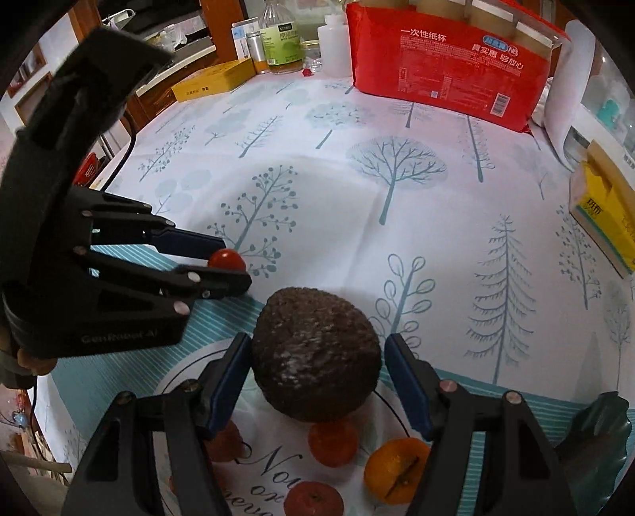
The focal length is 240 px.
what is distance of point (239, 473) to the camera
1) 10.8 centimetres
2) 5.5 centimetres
1
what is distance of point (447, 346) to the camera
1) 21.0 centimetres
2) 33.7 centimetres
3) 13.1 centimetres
3
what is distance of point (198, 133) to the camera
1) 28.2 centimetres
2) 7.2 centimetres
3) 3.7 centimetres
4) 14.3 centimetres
1
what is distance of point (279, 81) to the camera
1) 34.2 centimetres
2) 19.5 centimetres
1
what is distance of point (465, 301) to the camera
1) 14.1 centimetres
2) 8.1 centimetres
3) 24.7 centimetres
1
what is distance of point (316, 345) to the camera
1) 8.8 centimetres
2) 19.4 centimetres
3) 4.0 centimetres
1
